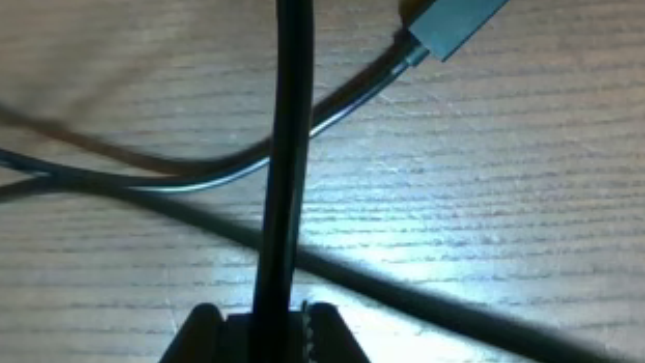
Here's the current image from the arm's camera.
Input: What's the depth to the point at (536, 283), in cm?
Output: about 19.5 cm
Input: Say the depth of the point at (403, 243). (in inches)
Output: about 7.5 in
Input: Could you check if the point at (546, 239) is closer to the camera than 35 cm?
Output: yes
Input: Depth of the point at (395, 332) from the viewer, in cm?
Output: about 19.9 cm
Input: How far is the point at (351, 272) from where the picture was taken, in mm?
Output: about 193 mm
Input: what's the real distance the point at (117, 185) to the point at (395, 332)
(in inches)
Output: about 3.5 in
